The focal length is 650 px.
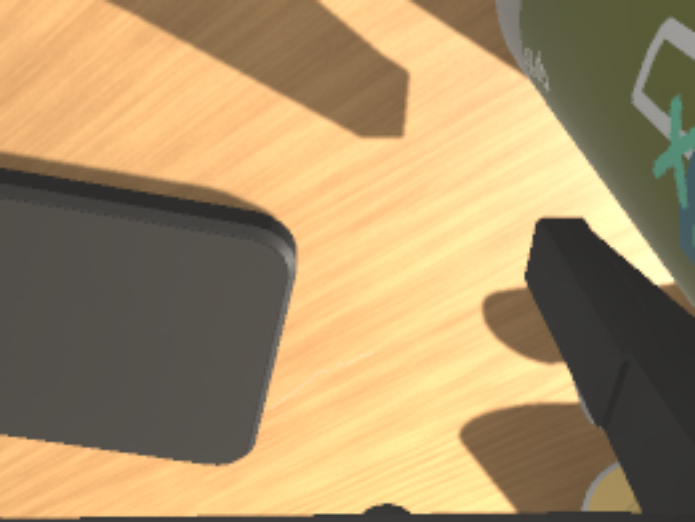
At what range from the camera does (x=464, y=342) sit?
0.150 m

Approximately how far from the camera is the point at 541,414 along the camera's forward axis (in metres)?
0.166

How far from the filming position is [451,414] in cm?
16.5

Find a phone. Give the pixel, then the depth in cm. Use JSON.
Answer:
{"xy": [19, 307], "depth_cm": 12.9}

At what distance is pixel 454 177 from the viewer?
0.123 m

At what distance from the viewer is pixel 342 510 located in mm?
189

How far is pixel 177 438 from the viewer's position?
0.509 ft

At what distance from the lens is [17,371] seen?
140mm

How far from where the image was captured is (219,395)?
0.147 meters
